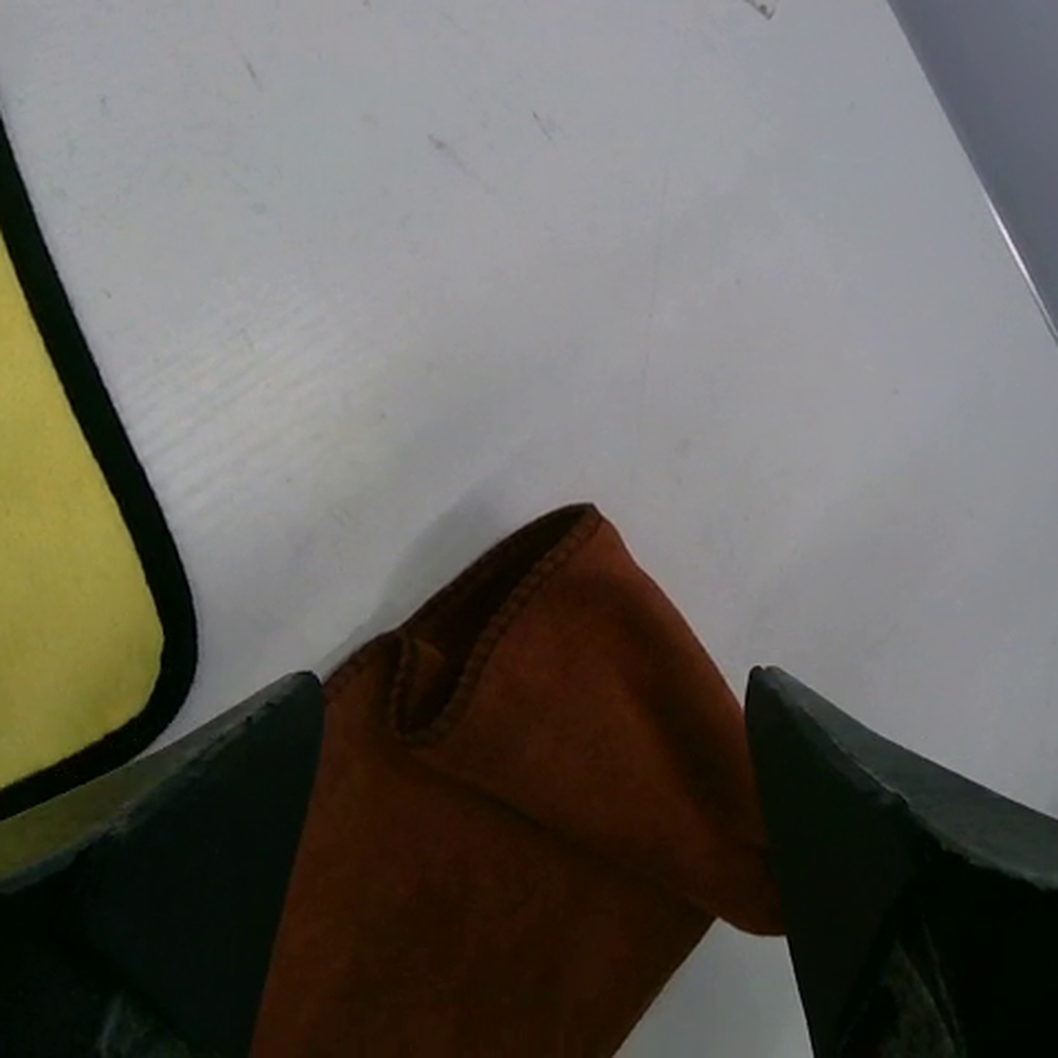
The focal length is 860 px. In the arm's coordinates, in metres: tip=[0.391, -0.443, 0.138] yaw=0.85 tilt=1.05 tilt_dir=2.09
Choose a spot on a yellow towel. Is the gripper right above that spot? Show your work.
Yellow towel: at (27, 605)
Where the gripper would land: (356, 662)
Gap right in the picture ≈ -0.081 m
Gap up in the picture ≈ 0.014 m
Picture right, in the arm's axes = (cos(yaw), sin(yaw)) = (cos(0.85), sin(0.85)) = (0.660, 0.751)
Picture up, in the arm's axes = (-sin(yaw), cos(yaw)) = (-0.751, 0.660)
Move = gap right · picture right + gap up · picture up = -0.081 · (0.660, 0.751) + 0.014 · (-0.751, 0.660) = (-0.064, -0.052) m
Goal = tip + move = (0.391, -0.443) + (-0.064, -0.052) = (0.327, -0.495) m
Distance to move = √((-0.064)² + (-0.052)²) = 0.082 m
Lined up (within 0.02 m)? 0.082 ≥ 0.02, so no
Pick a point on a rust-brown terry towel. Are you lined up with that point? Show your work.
Rust-brown terry towel: at (532, 832)
Where the gripper would land: (356, 662)
Gap right in the picture ≈ 0.055 m
Gap up in the picture ≈ -0.052 m
Picture right, in the arm's axes = (cos(yaw), sin(yaw)) = (cos(0.85), sin(0.85)) = (0.660, 0.751)
Picture up, in the arm's axes = (-sin(yaw), cos(yaw)) = (-0.751, 0.660)
Move = gap right · picture right + gap up · picture up = 0.055 · (0.660, 0.751) + (-0.052) · (-0.751, 0.660) = (0.075, 0.007) m
Goal = tip + move = (0.391, -0.443) + (0.075, 0.007) = (0.466, -0.436) m
Distance to move = √(0.075² + 0.007²) = 0.075 m
Lined up (within 0.02 m)? 0.075 ≥ 0.02, so no
